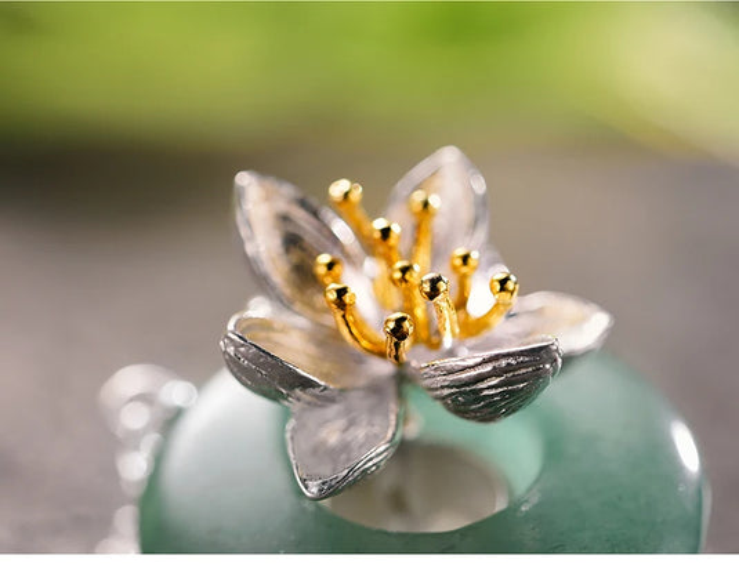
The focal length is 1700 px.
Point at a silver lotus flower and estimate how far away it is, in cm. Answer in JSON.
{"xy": [365, 298], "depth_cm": 6.1}
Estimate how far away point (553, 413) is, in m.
0.062
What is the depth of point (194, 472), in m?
0.061
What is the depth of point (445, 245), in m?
0.062
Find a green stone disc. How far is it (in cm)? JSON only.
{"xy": [538, 457], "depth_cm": 6.1}
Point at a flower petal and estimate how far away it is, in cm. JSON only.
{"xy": [293, 358], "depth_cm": 5.9}
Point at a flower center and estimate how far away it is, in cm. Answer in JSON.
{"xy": [408, 282], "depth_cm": 5.7}
